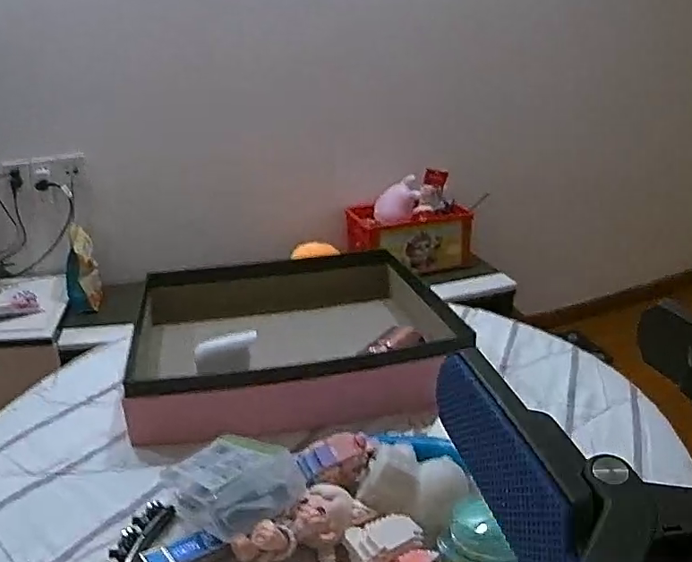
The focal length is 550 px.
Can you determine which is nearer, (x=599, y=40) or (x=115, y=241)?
(x=115, y=241)

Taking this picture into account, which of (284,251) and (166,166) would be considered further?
(284,251)

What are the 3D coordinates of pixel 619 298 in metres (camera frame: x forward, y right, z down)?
(2.128, 1.161, 0.113)

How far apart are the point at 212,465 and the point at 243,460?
2.3cm

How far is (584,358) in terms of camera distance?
0.491 metres

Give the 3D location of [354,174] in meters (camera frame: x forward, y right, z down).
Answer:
(1.600, 0.030, -0.309)

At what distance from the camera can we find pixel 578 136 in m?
1.816

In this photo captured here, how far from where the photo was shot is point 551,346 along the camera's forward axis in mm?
519

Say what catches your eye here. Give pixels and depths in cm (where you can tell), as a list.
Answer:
- round table (37,516): 30.0 cm
- copper-coloured cylinder (386,342): 45.9 cm
- teal round case (471,536): 28.0 cm
- pink tray (289,400): 40.9 cm
- clear plastic box (231,478)
- black hair clip (129,553): 27.9 cm

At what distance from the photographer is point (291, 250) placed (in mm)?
1618

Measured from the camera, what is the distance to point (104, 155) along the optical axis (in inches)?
53.75

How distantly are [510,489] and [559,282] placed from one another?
205.5cm

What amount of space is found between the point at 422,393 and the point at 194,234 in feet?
3.951

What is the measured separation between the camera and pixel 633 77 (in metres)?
1.822

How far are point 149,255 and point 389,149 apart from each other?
76.8 centimetres

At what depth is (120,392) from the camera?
0.458 metres

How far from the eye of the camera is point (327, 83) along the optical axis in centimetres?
148.5
